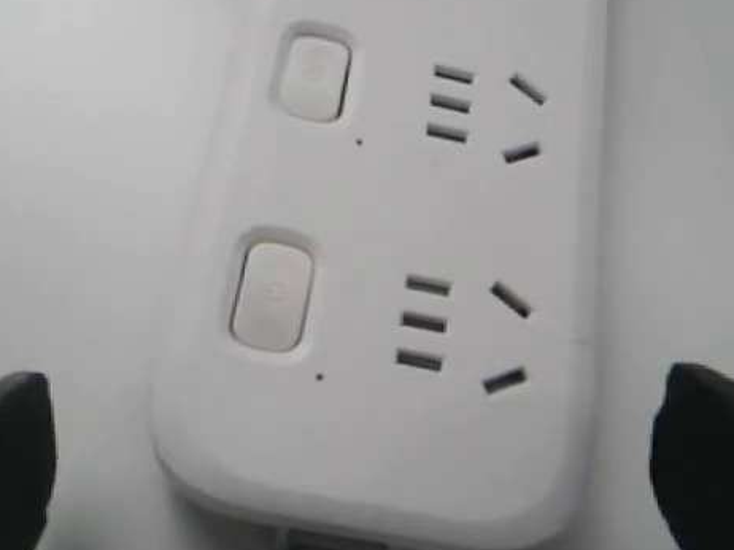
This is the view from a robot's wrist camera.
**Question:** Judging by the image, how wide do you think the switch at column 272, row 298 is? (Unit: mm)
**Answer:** Roughly 12 mm.

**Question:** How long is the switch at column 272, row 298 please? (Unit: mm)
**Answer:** Roughly 19 mm.

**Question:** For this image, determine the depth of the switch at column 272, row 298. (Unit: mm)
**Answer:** Roughly 124 mm.

